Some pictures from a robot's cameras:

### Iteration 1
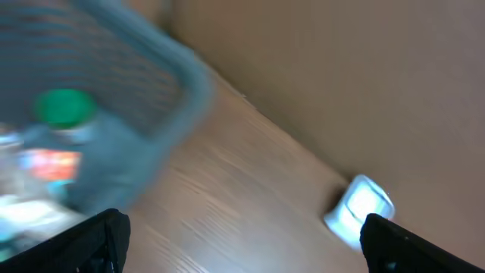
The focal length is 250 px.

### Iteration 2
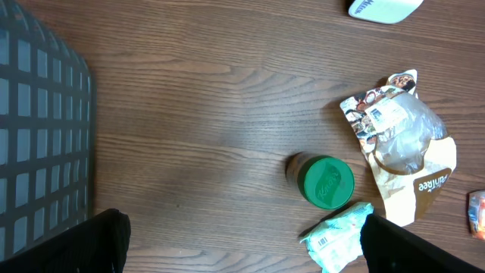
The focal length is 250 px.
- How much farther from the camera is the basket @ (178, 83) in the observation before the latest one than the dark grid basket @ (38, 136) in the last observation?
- 0.098 m
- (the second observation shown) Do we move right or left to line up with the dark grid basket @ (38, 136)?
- left
